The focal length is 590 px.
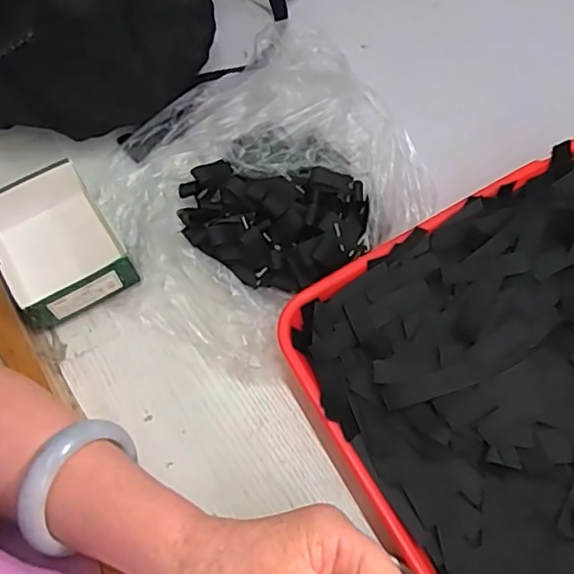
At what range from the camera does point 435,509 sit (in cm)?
35.2

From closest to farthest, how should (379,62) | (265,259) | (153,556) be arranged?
(153,556) < (265,259) < (379,62)

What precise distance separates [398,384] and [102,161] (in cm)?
29.6

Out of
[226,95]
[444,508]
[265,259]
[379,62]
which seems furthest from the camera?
[379,62]

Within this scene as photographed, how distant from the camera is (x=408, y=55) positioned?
538mm

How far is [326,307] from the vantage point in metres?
0.406

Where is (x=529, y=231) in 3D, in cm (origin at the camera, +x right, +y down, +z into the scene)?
(17.5, -4.0, 42.7)

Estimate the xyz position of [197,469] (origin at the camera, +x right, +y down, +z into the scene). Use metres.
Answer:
(-0.059, 0.120, 0.391)

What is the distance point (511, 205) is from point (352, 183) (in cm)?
11.6

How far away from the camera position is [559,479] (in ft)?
1.165

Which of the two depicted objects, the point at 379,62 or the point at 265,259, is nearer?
the point at 265,259

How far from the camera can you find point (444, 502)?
0.355 meters

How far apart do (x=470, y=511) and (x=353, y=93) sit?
301 mm

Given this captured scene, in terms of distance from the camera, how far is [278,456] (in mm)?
395

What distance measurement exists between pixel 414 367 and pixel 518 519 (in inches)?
4.21

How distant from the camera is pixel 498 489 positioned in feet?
1.175

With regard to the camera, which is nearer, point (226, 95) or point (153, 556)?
point (153, 556)

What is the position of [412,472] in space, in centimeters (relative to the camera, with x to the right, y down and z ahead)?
(7.6, 11.2, 35.9)

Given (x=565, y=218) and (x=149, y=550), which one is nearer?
(x=149, y=550)

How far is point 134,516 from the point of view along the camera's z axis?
0.289 m

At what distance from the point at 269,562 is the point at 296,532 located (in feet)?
0.058

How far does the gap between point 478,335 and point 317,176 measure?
0.530ft

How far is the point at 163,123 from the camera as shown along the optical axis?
47.5cm
